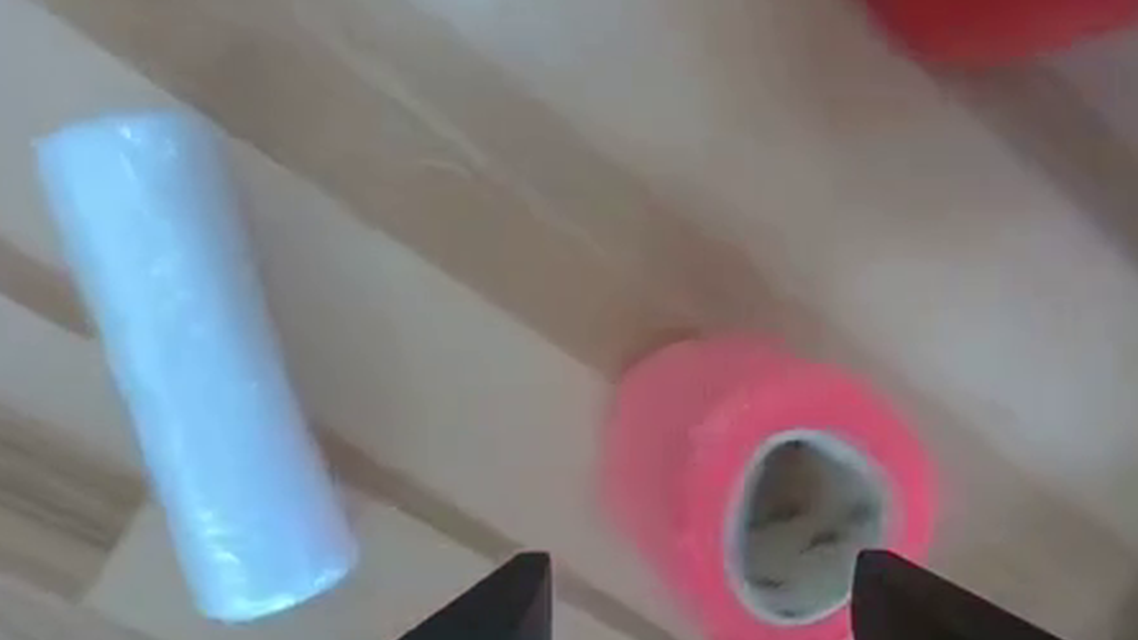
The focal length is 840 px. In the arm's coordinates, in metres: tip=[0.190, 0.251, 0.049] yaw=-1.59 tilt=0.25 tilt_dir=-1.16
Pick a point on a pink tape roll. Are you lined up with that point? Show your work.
Pink tape roll: at (765, 462)
Spot straight below the gripper: (666, 528)
Offset right in the picture ~ 0.014 m
Offset up in the picture ~ 0.010 m
Picture right, in the arm's axes = (cos(yaw), sin(yaw)) = (cos(-1.59), sin(-1.59)) = (-0.019, -1.000)
Picture up, in the arm's axes = (-sin(yaw), cos(yaw)) = (1.000, -0.019)
Move = offset right * picture right + offset up * picture up = 0.014 * (-0.019, -1.000) + 0.010 * (1.000, -0.019) = (0.010, -0.014) m
New position = tip + move = (0.190, 0.251) + (0.010, -0.014) = (0.200, 0.237) m
Distance to move = sqrt(0.010**2 + (-0.014)**2) = 0.017 m
Lined up (within 0.02 m)? 0.017 < 0.02, so yes
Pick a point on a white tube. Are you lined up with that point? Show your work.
White tube: at (136, 180)
Spot straight below the gripper: (666, 528)
Offset right in the picture ~ -0.076 m
Offset up in the picture ~ 0.052 m
Picture right, in the arm's axes = (cos(yaw), sin(yaw)) = (cos(-1.59), sin(-1.59)) = (-0.019, -1.000)
Picture up, in the arm's axes = (-sin(yaw), cos(yaw)) = (1.000, -0.019)
Move = offset right * picture right + offset up * picture up = -0.076 * (-0.019, -1.000) + 0.052 * (1.000, -0.019) = (0.053, 0.075) m
New position = tip + move = (0.190, 0.251) + (0.053, 0.075) = (0.243, 0.326) m
Distance to move = sqrt(0.053**2 + 0.075**2) = 0.092 m
Lined up (within 0.02 m)? 0.092 >= 0.02, so no
